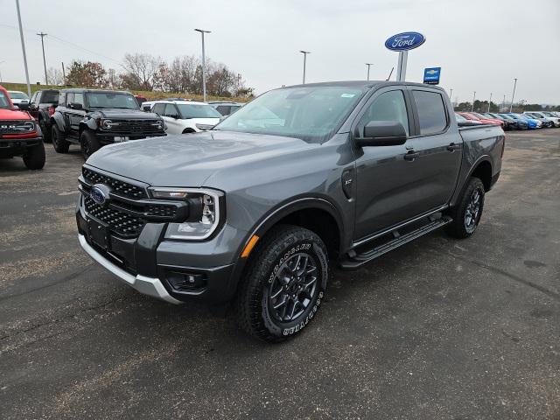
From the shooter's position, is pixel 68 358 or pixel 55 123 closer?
pixel 68 358

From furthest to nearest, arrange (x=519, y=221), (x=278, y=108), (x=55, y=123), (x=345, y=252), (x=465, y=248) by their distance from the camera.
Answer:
(x=55, y=123) > (x=519, y=221) > (x=465, y=248) > (x=278, y=108) > (x=345, y=252)

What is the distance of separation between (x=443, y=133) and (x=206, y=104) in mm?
10626

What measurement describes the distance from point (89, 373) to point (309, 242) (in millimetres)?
1586

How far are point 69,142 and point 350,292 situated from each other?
10.9m

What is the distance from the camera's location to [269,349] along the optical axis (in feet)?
8.93

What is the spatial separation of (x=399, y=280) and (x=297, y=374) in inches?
67.5

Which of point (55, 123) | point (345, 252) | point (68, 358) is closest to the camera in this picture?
point (68, 358)

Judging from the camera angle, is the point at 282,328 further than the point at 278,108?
No

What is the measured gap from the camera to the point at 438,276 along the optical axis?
3.91m

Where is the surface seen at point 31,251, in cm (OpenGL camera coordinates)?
(-262, -44, -424)

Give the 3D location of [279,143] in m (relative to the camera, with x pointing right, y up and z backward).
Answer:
(0.00, 0.48, -2.93)

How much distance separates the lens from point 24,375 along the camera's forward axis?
2406 mm

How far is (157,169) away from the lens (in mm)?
2383

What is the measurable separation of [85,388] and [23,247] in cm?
271

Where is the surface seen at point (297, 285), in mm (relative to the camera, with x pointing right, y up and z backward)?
(118, -524, -2777)

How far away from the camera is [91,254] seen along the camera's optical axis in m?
2.80

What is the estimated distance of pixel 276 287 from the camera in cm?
266

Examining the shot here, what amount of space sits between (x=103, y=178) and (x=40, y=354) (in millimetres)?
1206

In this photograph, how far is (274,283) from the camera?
104 inches

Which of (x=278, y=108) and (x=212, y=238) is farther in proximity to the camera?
(x=278, y=108)

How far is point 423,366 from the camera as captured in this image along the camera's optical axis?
8.43 feet

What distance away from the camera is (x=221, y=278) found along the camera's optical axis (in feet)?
7.40
